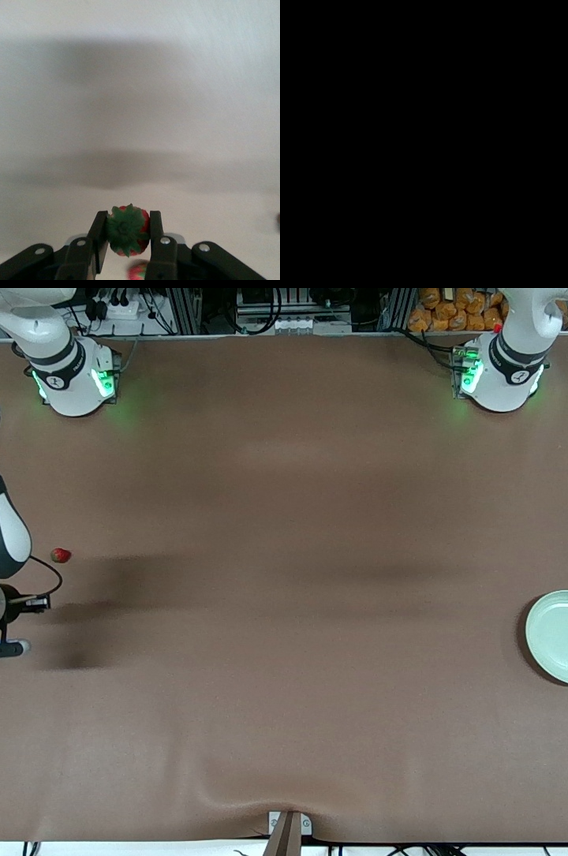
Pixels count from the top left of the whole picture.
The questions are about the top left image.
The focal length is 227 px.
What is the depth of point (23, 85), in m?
0.20
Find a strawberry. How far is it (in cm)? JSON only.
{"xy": [126, 229], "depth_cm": 13.5}
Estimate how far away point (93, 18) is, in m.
0.18
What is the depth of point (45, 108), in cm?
21.1
